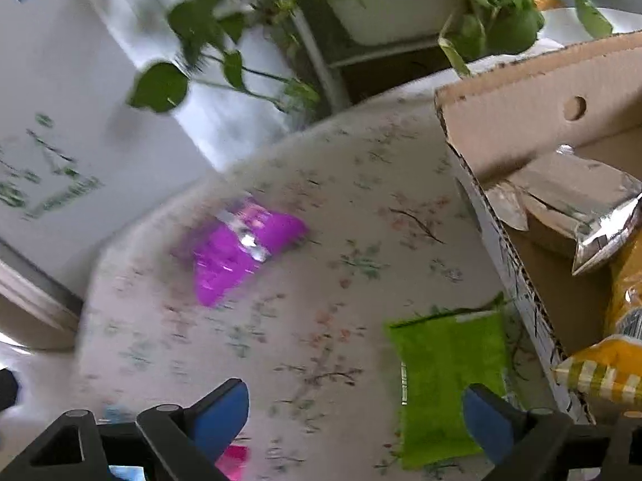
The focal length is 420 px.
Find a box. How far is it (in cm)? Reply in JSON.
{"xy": [625, 98], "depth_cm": 22.3}
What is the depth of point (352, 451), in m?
0.216
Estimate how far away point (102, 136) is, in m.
0.355
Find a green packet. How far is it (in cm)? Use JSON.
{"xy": [447, 352], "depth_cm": 21.3}
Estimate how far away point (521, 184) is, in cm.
22.3
